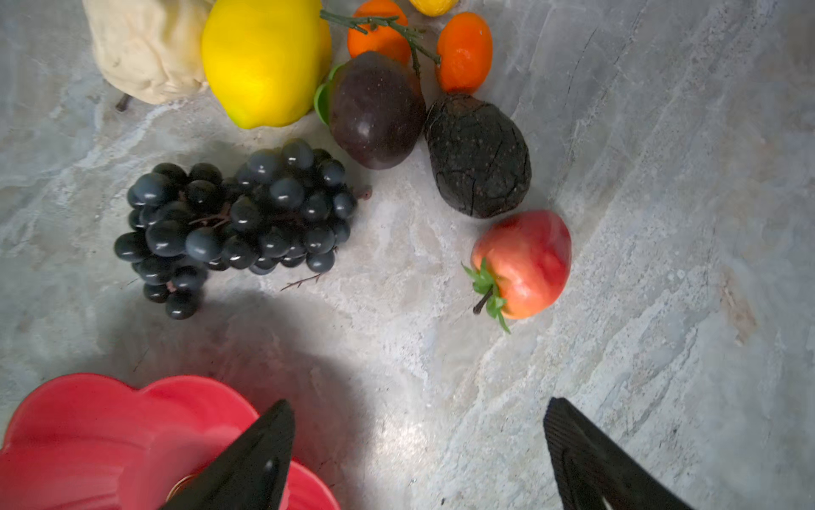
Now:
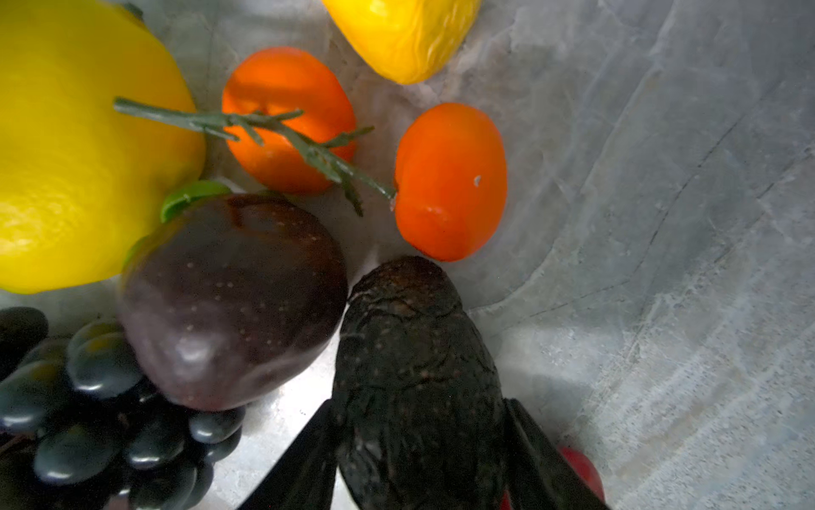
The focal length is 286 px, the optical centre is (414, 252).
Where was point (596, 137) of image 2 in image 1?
[531, 42]
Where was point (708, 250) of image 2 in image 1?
[596, 93]
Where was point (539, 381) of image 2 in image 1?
hidden
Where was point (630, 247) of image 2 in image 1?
[558, 97]
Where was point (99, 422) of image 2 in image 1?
[297, 181]
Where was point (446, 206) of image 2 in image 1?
[468, 49]
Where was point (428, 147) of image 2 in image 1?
[456, 27]
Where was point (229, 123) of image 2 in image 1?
[368, 20]
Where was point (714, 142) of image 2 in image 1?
[587, 39]
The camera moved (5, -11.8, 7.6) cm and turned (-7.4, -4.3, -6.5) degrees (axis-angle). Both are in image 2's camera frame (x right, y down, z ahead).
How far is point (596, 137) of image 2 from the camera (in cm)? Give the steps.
Same point in image 1: (531, 42)
Lens distortion: small, but non-square pixels can throw off triangulation
Estimated depth: about 10.7 cm
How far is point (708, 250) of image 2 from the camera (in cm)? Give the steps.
Same point in image 1: (596, 93)
Lens distortion: small, but non-square pixels can throw off triangulation
Estimated depth: about 11.0 cm
